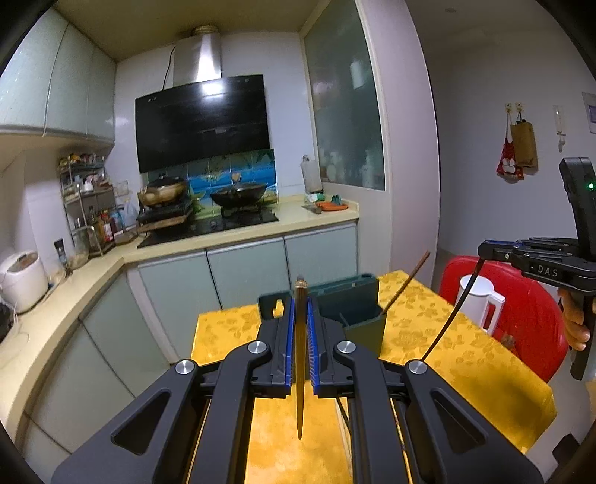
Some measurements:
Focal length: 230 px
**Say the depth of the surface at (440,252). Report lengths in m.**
2.192 metres

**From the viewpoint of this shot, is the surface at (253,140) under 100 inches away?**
yes

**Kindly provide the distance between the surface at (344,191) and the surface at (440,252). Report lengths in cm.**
167.8 centimetres

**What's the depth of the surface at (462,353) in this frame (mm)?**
353 millimetres

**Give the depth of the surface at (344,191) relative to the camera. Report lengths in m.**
1.235 metres

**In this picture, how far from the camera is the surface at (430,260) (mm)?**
1024 millimetres

